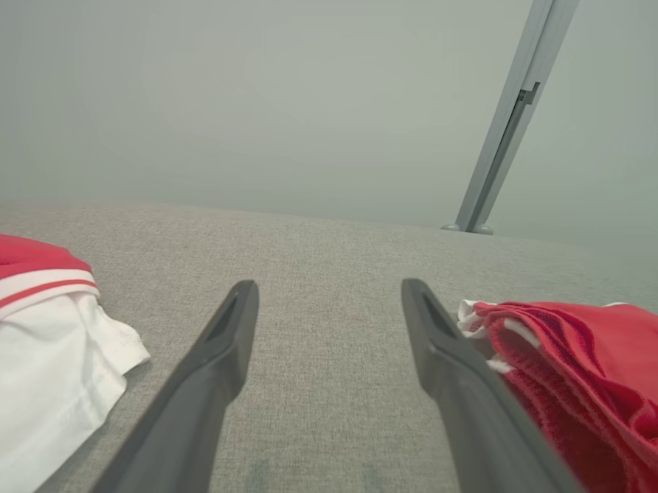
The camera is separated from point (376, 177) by 25.7 inches.
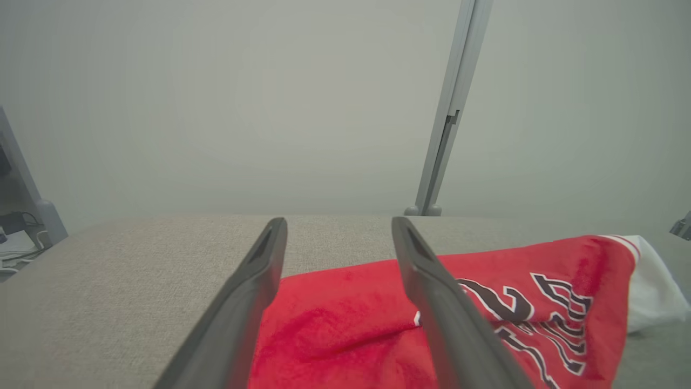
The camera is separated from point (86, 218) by 25.9 inches.
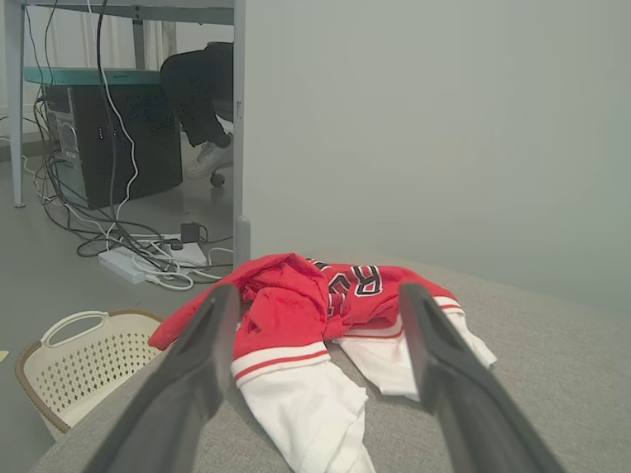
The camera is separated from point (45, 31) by 77.8 inches.
